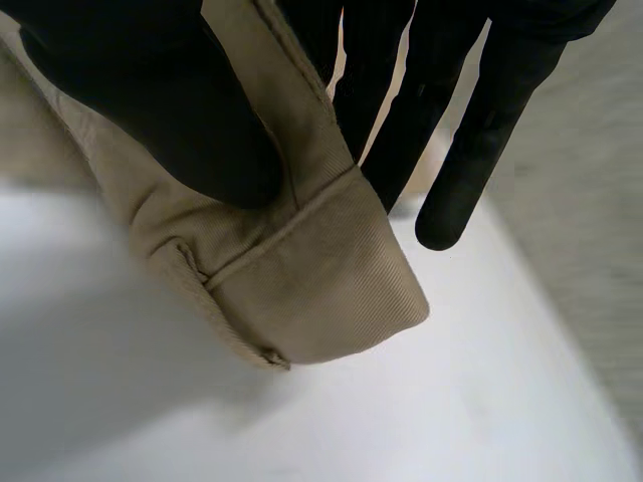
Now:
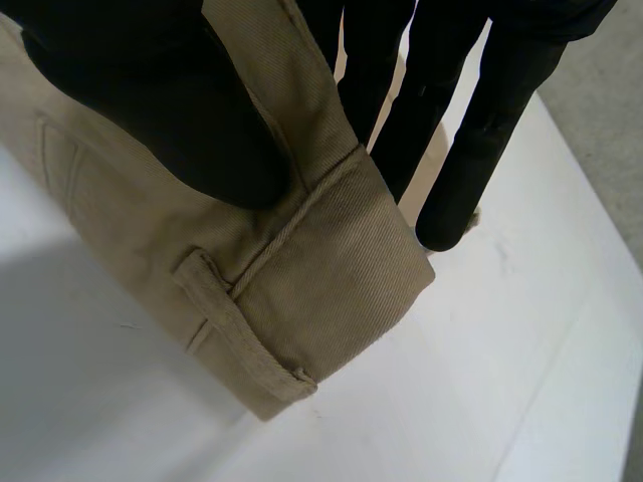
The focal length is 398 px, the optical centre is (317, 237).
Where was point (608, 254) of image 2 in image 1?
[582, 405]
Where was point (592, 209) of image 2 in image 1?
[559, 350]
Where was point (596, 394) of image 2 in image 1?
out of view
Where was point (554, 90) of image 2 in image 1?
[510, 224]
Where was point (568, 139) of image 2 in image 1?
[527, 273]
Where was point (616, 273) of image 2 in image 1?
[594, 430]
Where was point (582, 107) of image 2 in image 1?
[539, 243]
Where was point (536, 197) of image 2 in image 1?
[503, 335]
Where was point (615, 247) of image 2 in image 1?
[587, 396]
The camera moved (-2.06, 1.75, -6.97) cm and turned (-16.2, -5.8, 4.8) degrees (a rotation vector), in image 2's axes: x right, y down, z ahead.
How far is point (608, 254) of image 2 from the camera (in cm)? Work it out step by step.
Match in image 1: (582, 405)
Lens distortion: small
With the camera's turn undone = (582, 405) rotated by (16.2, 5.8, -4.8) degrees = (632, 267)
Shift in x = 632 - 608 = 24 px
Pixels from centre = 632 - 317 = 315 px
Depth = (focal length * move right - pixels from centre * move ahead) / shift = (398 * (-2.06) - 315 * (-6.97)) / 24 = (-819.88 - (-2195.55)) / 24 = 1375.67 / 24 = 57.3 cm
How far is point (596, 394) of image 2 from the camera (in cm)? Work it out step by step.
Match in image 1: out of view, so can't triangulate
Estimated depth: about 39.9 cm
